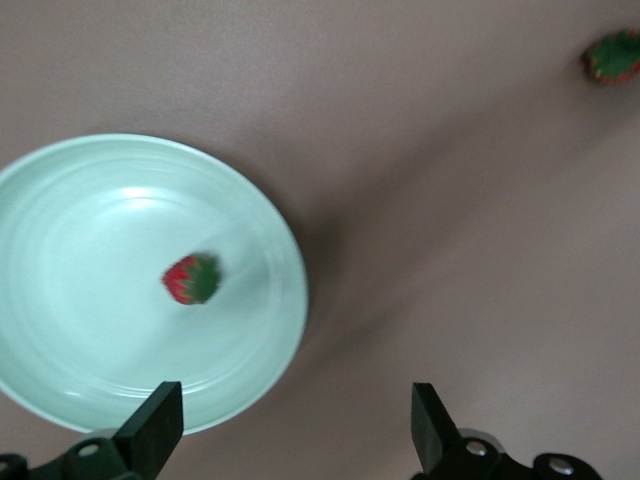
Q1. In the camera image, with column numbers increasing leftward, does the strawberry @ (192, 280) have a smaller or larger column number than the gripper?
A. smaller
B. larger
A1. B

Q2. If this photo were flipped top-to-bottom, on which side of centre would the pale mint-green plate @ (101, 210) be: left or right?
A. right
B. left
A2. B

